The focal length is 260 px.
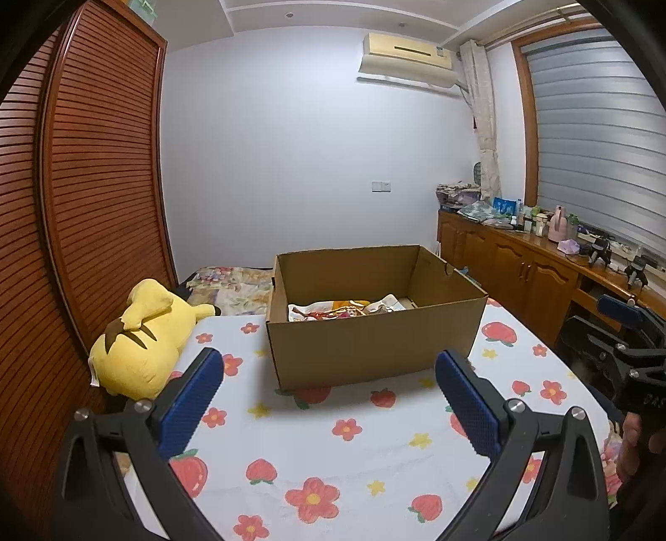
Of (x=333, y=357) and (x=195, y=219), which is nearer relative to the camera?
(x=333, y=357)

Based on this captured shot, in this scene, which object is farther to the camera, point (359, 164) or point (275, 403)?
point (359, 164)

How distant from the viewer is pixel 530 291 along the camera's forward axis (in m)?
1.211

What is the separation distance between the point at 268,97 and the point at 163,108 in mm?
975

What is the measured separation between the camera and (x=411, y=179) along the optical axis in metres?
2.140

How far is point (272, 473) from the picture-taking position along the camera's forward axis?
0.690 feet

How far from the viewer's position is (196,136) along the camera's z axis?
1.730 meters

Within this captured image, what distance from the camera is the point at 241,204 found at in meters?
2.017

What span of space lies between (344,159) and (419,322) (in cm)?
196.4

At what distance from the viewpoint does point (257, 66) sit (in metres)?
1.585

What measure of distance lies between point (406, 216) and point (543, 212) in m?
1.235

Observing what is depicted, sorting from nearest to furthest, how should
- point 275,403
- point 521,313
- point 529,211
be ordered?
1. point 275,403
2. point 521,313
3. point 529,211

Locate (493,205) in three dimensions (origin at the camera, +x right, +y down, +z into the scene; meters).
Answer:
(1.336, -0.546, 1.806)

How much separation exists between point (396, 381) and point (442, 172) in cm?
230.0

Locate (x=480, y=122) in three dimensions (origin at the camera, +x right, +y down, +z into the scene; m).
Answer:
(1.255, -1.275, 1.666)

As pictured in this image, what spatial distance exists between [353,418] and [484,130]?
232.6 cm

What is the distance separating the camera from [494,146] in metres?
1.700

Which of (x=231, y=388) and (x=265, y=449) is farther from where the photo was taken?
(x=231, y=388)

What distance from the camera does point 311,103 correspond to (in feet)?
5.865

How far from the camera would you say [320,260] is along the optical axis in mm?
509

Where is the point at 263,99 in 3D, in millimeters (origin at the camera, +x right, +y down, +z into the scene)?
(-560, -1399, 1717)

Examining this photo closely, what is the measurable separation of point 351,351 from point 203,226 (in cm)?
212.5

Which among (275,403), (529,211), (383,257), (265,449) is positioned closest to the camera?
(265,449)
